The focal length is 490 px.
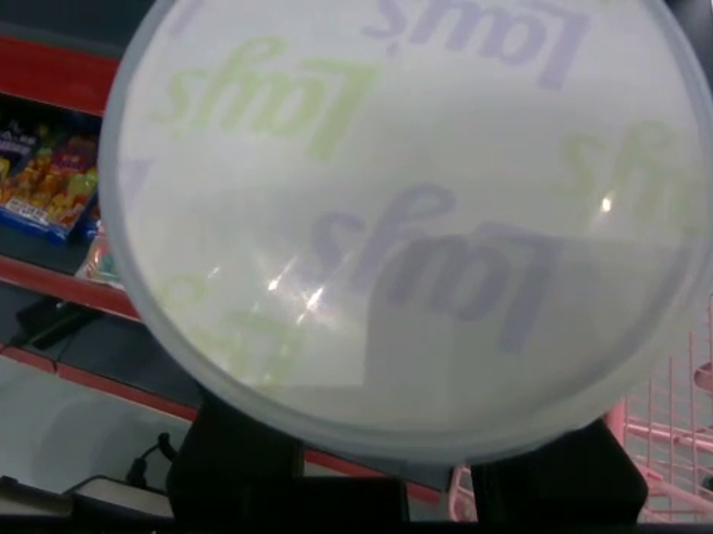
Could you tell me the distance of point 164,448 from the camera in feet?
3.403

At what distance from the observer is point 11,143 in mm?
820

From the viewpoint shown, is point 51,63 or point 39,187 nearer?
point 51,63

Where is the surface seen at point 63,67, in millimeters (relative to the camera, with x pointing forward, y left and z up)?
(326, 202, 138)

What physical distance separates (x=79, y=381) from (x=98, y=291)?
1.584 feet

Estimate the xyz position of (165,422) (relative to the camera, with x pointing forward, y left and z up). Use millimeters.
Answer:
(1080, 431, -351)

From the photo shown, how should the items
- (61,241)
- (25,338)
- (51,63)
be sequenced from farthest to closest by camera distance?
(25,338) → (61,241) → (51,63)

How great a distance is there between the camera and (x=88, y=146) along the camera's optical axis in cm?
78.9

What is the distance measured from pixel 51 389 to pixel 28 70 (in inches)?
39.85

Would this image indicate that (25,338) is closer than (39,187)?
No

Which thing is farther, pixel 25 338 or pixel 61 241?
pixel 25 338

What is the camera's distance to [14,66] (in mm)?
335

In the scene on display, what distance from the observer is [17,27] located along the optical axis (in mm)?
326

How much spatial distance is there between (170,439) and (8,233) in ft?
1.855

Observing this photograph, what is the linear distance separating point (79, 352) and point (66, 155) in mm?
483

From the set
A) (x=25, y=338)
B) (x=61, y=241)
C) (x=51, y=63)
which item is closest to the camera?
(x=51, y=63)

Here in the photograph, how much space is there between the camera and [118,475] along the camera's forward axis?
1034mm

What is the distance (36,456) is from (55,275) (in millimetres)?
596

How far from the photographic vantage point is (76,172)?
0.763 metres

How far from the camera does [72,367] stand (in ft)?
3.414

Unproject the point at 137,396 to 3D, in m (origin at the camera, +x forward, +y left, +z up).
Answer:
(1.027, 0.472, -0.280)

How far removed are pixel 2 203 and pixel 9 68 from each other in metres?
0.499

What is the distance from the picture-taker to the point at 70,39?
320 mm
